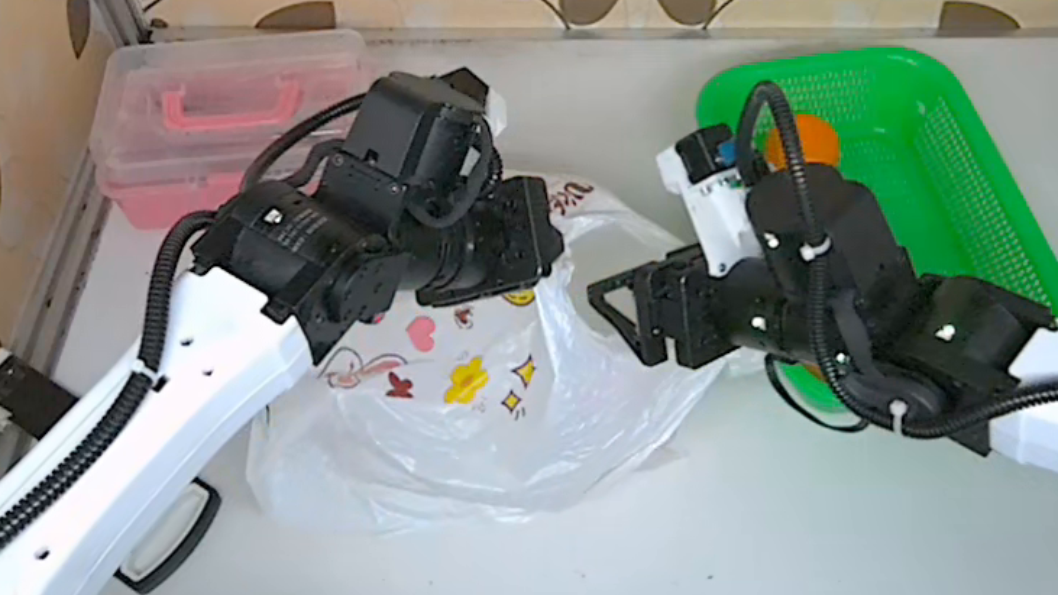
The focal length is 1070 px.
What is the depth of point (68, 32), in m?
1.155
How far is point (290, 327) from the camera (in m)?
0.489
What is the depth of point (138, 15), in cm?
125.2
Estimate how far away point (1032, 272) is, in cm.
93.3
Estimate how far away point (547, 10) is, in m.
1.252
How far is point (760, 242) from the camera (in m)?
0.578
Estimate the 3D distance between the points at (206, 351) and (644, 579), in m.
0.500
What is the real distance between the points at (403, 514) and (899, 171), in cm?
61.3
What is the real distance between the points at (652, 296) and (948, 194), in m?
0.497
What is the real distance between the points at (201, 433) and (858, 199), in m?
0.345
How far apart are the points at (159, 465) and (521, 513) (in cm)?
38.5
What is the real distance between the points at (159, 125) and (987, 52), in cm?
89.8
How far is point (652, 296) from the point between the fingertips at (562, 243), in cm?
10.4
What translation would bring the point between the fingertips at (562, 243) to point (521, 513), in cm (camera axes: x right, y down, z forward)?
-3.0, 20.0, 2.7
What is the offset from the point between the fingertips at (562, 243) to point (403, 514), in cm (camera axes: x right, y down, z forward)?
-11.7, 20.2, 3.0
